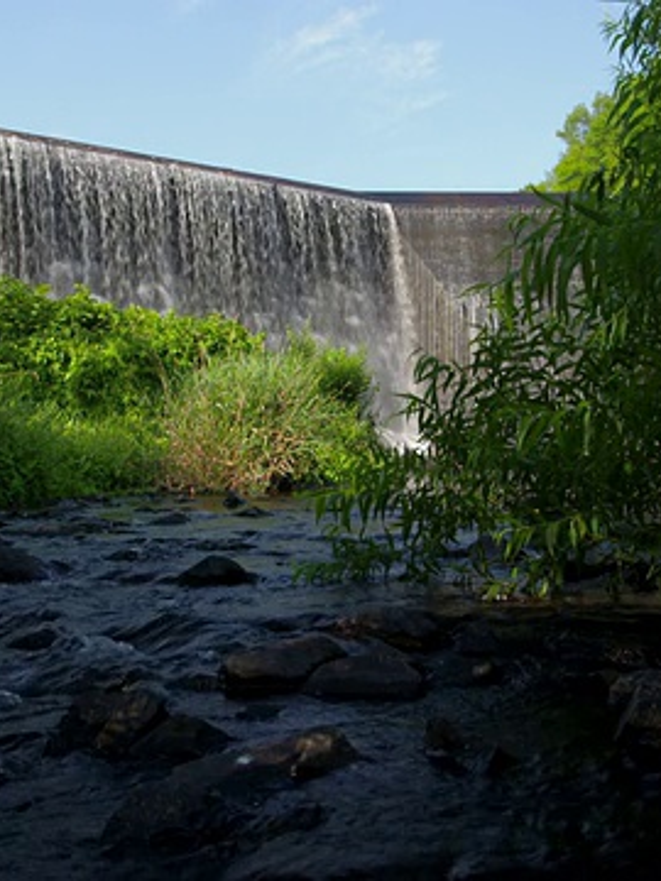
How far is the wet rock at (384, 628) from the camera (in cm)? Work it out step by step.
Endpoints: (337, 621), (445, 636)
Actual size ≈ 35.5 cm
Size in the image = √((445 - 337)² + (636 - 621)²) = 109 px
Focal length ≈ 1110 px
Depth = focal length × actual size / size in the image = 1110 × 35.5 / 109 = 361.5 cm
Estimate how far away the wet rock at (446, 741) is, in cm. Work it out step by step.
Endpoints: (444, 718), (444, 770)
Actual size ≈ 12.1 cm
Size in the image = 770 - 718 = 52 px
Depth = focal length × actual size / size in the image = 1110 × 12.1 / 52 = 258.3 cm
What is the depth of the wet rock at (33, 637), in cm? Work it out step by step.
Endpoints: (6, 645), (59, 632)
Actual size ≈ 18.3 cm
Size in the image = √((59 - 6)² + (645 - 632)²) = 55 px
Depth = focal length × actual size / size in the image = 1110 × 18.3 / 55 = 369.3 cm
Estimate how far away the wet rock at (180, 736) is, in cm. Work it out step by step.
Endpoints: (129, 755), (221, 729)
Actual size ≈ 22.2 cm
Size in the image = √((221 - 129)² + (755 - 729)²) = 96 px
Depth = focal length × actual size / size in the image = 1110 × 22.2 / 96 = 256.7 cm
